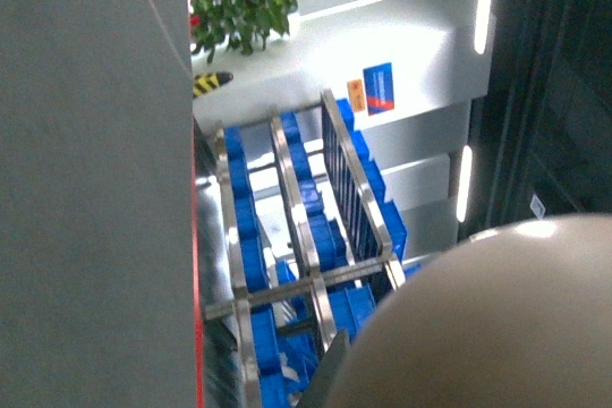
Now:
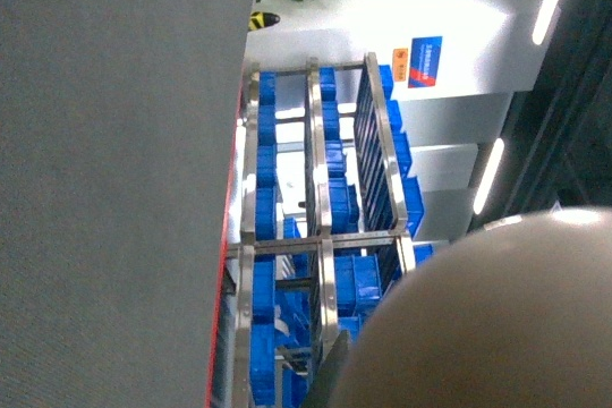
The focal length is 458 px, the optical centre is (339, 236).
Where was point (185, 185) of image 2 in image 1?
[146, 283]
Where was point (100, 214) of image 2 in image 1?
[60, 344]
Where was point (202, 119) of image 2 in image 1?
[155, 214]
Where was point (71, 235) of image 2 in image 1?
[34, 374]
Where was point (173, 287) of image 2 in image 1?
[149, 384]
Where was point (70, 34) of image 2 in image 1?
[7, 195]
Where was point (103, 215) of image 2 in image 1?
[64, 344]
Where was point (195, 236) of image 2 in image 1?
[165, 327]
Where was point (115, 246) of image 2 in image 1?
[80, 368]
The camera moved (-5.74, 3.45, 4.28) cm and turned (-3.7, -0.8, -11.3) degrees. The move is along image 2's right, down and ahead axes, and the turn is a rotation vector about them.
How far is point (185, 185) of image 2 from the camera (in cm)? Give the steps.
In image 1: (146, 283)
Lens distortion: small
With the camera's turn undone = (146, 283) rotated by (3.7, 0.8, 11.3) degrees = (151, 216)
Shift in x = 151 - 185 = -34 px
Pixels from centre = 151 - 339 = -188 px
Depth = (focal length · move right - pixels from centre · move ahead) / shift = (458 · (-5.74) - (-188) · 4.28) / (-34) = (-2628.92 - (-804.64)) / (-34) = -1824.28 / (-34) = 53.7 cm
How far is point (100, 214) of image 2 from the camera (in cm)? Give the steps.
In image 1: (60, 344)
Lens distortion: small
With the camera's turn undone = (60, 344) rotated by (3.7, 0.8, 11.3) degrees = (59, 258)
Shift in y = 258 - 214 = 44 px
Pixels from centre = 258 - 236 = 22 px
Depth = (focal length · move down - pixels from centre · move ahead) / shift = (458 · 3.45 - 22 · 4.28) / 44 = (1580.1 - 94.16) / 44 = 1485.94 / 44 = 33.8 cm
